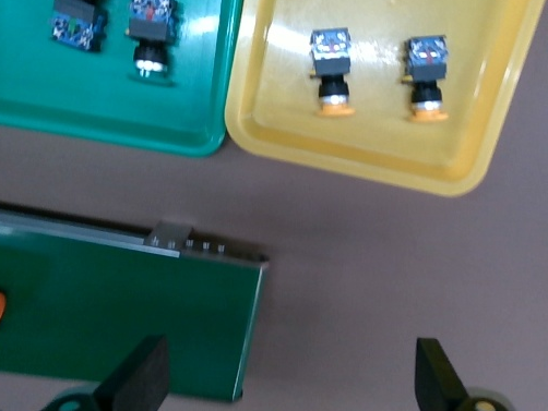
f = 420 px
Operator: Quick sanity check: is the green tray @ (x=88, y=290) closer than 20 centimetres to the end effector tips?
Robot: Nope.
